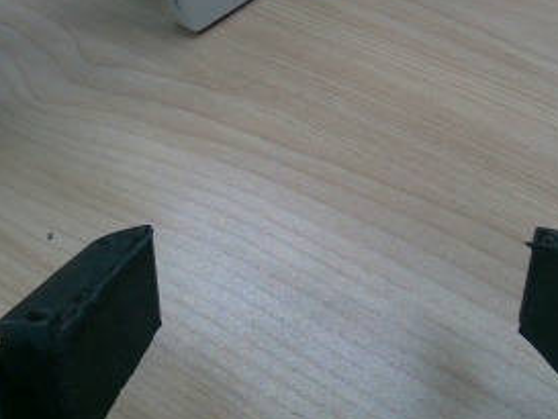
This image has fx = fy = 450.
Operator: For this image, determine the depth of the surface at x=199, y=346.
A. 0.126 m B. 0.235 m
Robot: A
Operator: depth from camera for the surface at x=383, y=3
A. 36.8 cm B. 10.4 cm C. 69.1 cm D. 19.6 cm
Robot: D
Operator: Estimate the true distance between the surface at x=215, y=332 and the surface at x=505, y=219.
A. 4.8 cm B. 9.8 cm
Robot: B
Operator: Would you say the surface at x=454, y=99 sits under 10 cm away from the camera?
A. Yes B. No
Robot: B
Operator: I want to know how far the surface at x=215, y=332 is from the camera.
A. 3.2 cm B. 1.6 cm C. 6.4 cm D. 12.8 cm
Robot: D
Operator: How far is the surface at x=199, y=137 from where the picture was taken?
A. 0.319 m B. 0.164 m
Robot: B
